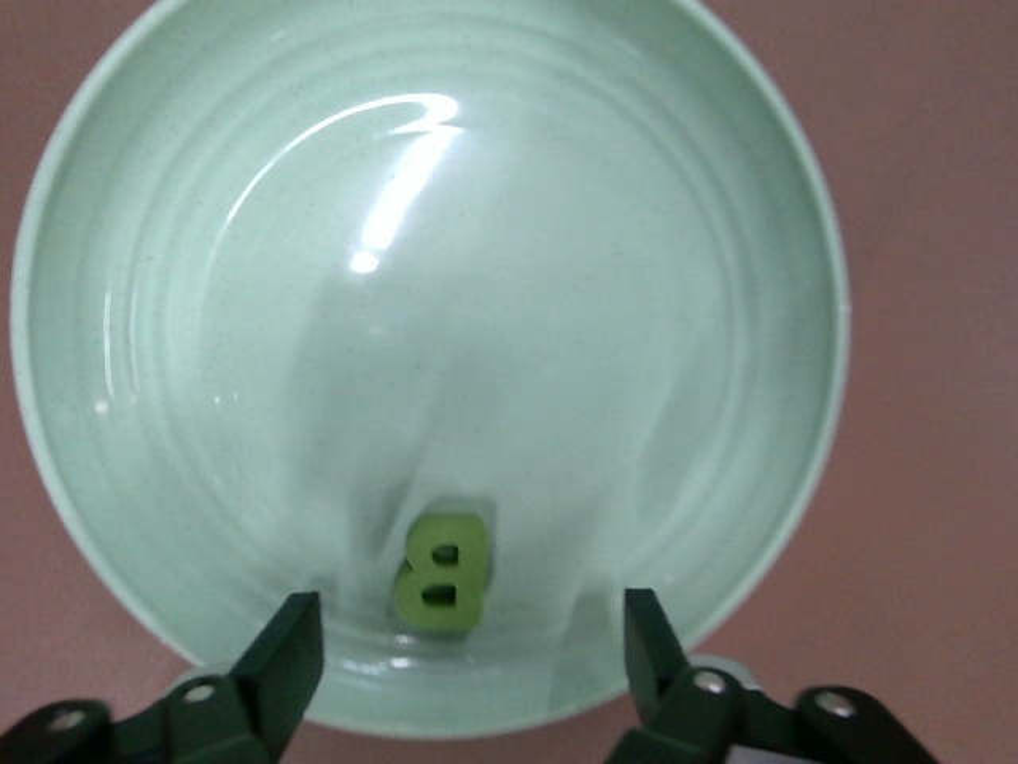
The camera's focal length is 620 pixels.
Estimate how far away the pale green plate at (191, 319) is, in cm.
14.8
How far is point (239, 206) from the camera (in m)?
0.155
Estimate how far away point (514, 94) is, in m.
0.160
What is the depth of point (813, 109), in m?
0.177
